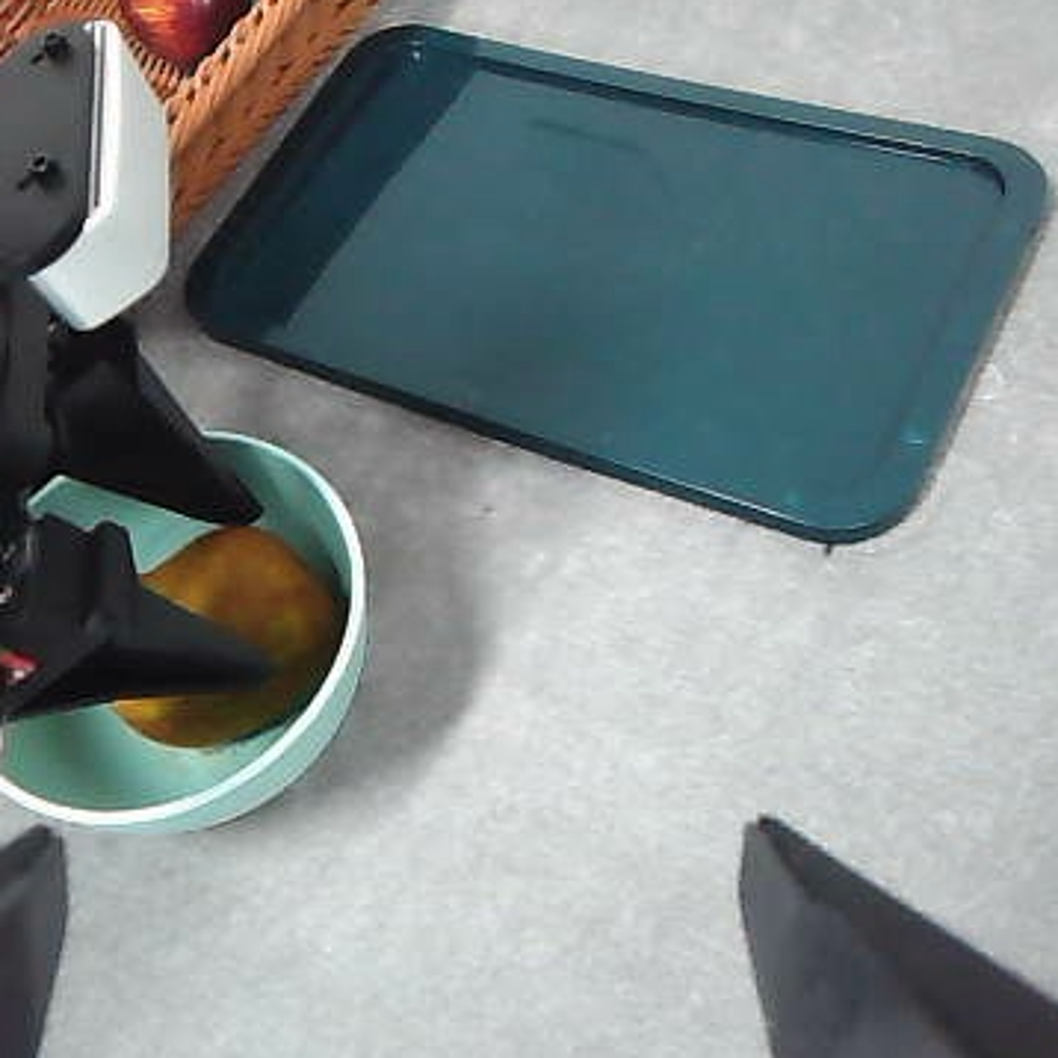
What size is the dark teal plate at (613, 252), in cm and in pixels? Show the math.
Real size: about 26.8 cm
Edge pixels: (286, 141), (980, 365)
Size in the image = sqrt((980 - 286)^2 + (365 - 141)^2) = 729 px
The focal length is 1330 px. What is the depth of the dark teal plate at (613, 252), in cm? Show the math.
Depth = focal length * real size / size in the image = 1330 * 26.8 / 729 = 48.9 cm
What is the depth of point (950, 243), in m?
0.429
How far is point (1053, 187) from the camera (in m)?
0.437
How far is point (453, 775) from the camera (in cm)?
37.8
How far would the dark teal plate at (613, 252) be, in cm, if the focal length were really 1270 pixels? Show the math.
Depth = focal length * real size / size in the image = 1270 * 26.8 / 729 = 46.7 cm
